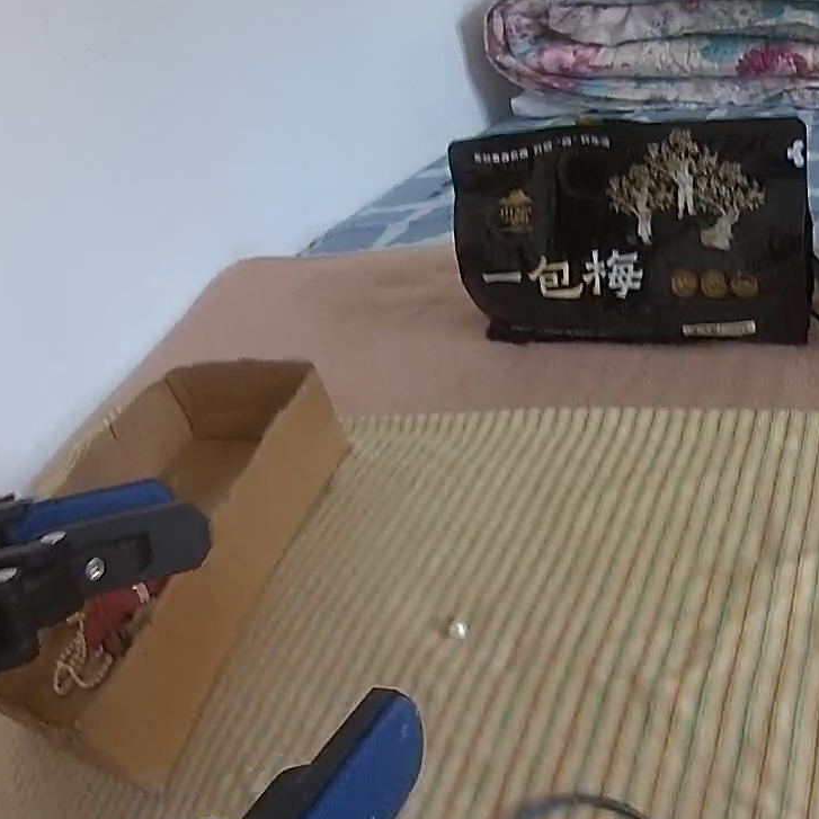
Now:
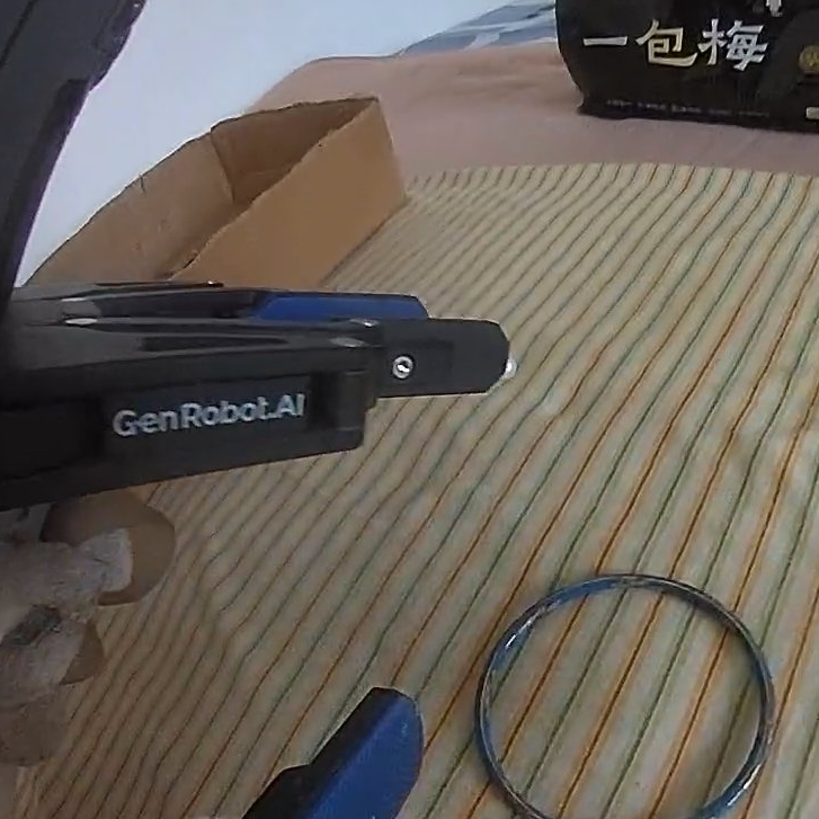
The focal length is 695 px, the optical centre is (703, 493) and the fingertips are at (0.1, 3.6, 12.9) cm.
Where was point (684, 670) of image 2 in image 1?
out of view
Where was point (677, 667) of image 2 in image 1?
out of view
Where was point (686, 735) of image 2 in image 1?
out of view
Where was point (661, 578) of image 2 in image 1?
[595, 796]
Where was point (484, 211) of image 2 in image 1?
[418, 465]
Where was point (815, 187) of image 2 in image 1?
[691, 420]
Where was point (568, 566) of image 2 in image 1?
[530, 789]
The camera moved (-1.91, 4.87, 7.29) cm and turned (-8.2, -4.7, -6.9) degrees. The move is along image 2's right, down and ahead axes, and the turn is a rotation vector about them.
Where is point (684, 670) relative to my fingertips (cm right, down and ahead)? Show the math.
In image 1: out of view, so can't triangulate
Depth ≈ 16.0 cm
Right of the camera = (x - centre x) * depth / focal length = (684 - 703) * 16.0 / 695 = -0.4 cm
Down from the camera = (y - centre y) * depth / focal length = (670 - 493) * 16.0 / 695 = 4.1 cm
Offset = (right, down, depth) - fingertips = (-0.4, 4.1, 16.0) - (0.1, 3.6, 12.9) = (-0.5, 0.5, 3.1) cm
Would the fingertips close on that exact spot? no
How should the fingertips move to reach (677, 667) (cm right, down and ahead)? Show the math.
In image 1: out of view, so can't triangulate
Depth ≈ 16.1 cm
Right of the camera = (x - centre x) * depth / focal length = (677 - 703) * 16.1 / 695 = -0.6 cm
Down from the camera = (y - centre y) * depth / focal length = (667 - 493) * 16.1 / 695 = 4.0 cm
Offset = (right, down, depth) - fingertips = (-0.6, 4.0, 16.1) - (0.1, 3.6, 12.9) = (-0.7, 0.4, 3.2) cm
Would the fingertips close on that exact spot? no
